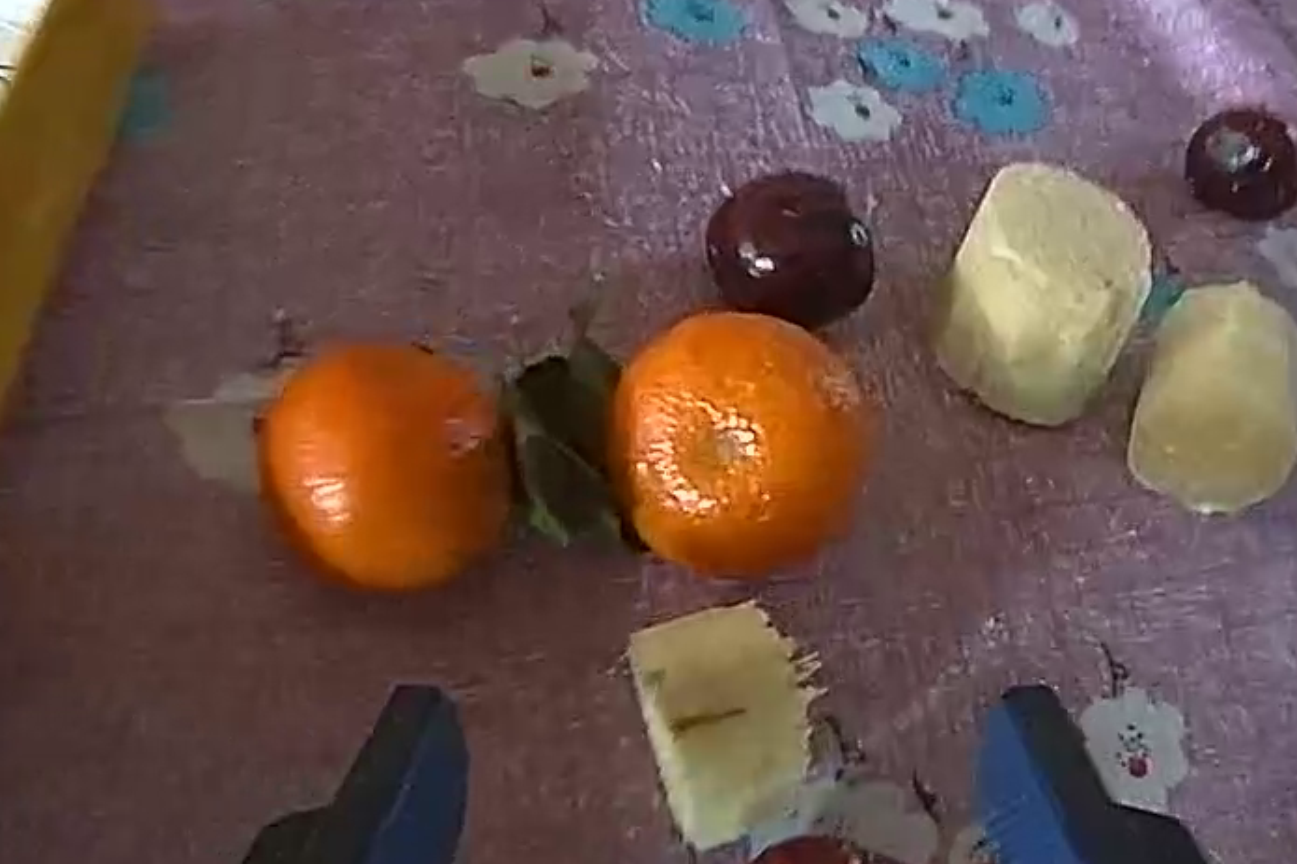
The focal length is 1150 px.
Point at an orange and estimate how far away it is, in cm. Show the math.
Position in the image: (736, 430)
Edges: (611, 445), (868, 445)
Apparent span = 868 - 611 = 257 px
Physical span ≈ 3.4 cm
Depth = focal length · physical span / apparent span = 1150 · 3.4 / 257 = 15.2 cm
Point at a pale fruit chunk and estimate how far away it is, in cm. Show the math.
Position in the image: (1059, 262)
Edges: (958, 253), (1126, 338)
Apparent span = √((1126 - 958)² + (338 - 253)²) = 188 px
Physical span ≈ 3.2 cm
Depth = focal length · physical span / apparent span = 1150 · 3.2 / 188 = 19.6 cm
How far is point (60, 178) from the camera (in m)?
0.161
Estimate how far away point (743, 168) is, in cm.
22.0
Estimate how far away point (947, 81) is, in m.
0.253
